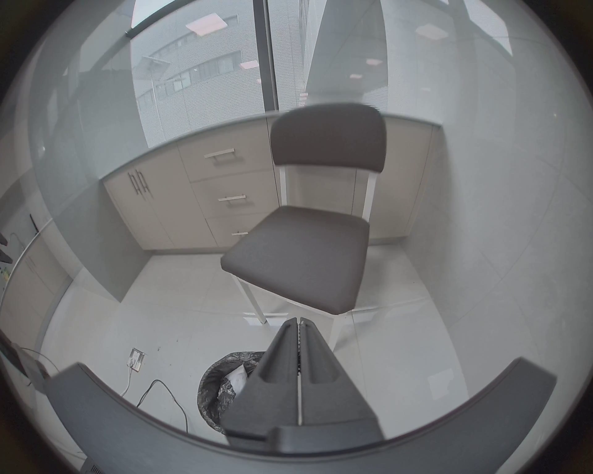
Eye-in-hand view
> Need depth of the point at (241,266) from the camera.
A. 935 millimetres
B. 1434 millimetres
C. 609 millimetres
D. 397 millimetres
D
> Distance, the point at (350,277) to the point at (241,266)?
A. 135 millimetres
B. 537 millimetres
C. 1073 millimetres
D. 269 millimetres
D
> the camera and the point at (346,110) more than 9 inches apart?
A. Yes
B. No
A
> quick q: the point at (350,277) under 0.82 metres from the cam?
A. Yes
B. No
A
